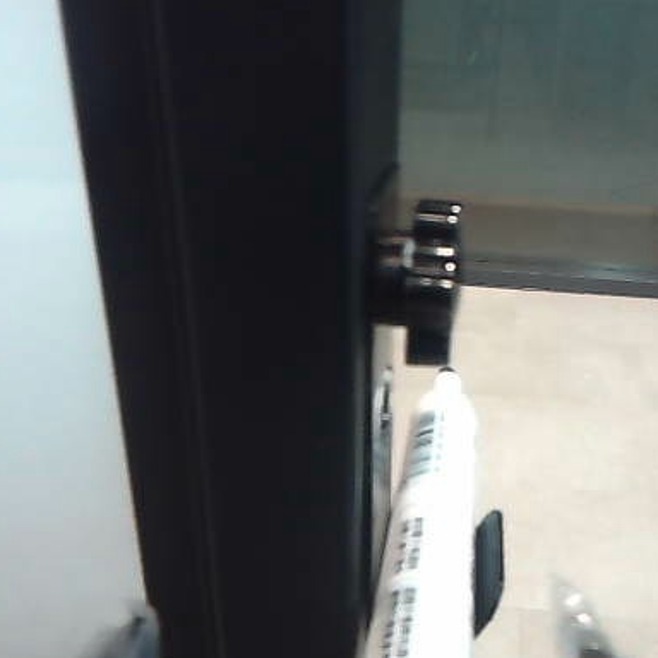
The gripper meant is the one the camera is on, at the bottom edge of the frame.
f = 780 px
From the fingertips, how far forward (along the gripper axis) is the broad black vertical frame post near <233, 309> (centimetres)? 1.3 centimetres
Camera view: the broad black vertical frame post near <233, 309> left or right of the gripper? left
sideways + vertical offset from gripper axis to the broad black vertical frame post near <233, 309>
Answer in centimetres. 1.3 centimetres left, 3.8 centimetres up
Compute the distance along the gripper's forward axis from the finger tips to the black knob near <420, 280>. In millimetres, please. 20 millimetres
